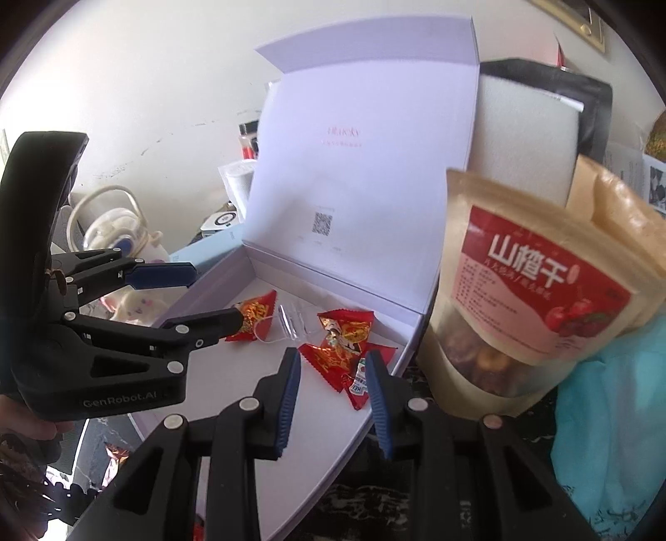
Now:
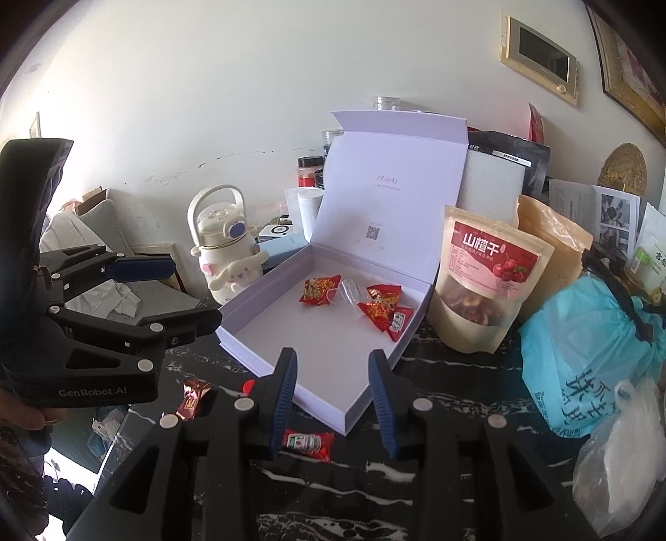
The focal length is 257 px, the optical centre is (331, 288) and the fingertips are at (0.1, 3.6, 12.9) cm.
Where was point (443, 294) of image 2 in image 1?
[444, 335]
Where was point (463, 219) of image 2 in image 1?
[492, 203]
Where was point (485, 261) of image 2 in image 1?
[534, 299]
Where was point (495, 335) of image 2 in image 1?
[521, 403]
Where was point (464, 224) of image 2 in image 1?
[492, 212]
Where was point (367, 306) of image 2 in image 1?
[315, 351]
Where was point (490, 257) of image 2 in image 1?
[545, 292]
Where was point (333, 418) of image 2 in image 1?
out of view
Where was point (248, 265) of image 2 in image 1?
[143, 295]
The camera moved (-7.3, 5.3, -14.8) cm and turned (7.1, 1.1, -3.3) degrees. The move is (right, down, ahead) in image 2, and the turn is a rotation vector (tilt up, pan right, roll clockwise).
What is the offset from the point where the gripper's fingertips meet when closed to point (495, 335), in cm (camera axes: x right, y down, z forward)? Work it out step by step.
Match in image 1: (521, 403)
Lens distortion: too large to triangulate
Depth by eye ≈ 28.2 cm
Right of the camera ≈ 21.6 cm
Down from the camera ≈ 6.2 cm
Offset = (right, down, depth) − fingertips = (21.6, 6.2, 28.2) − (0.1, 3.6, 12.9) = (21.5, 2.6, 15.3) cm
Between the fingers? no
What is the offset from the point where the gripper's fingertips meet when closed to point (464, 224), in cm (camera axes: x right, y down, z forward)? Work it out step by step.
Match in image 1: (492, 212)
Lens distortion: too large to triangulate
Depth by eye ≈ 25.8 cm
Right of the camera ≈ 15.2 cm
Down from the camera ≈ -7.3 cm
Offset = (right, down, depth) − fingertips = (15.2, -7.3, 25.8) − (0.1, 3.6, 12.9) = (15.1, -10.9, 12.9) cm
Between the fingers? no
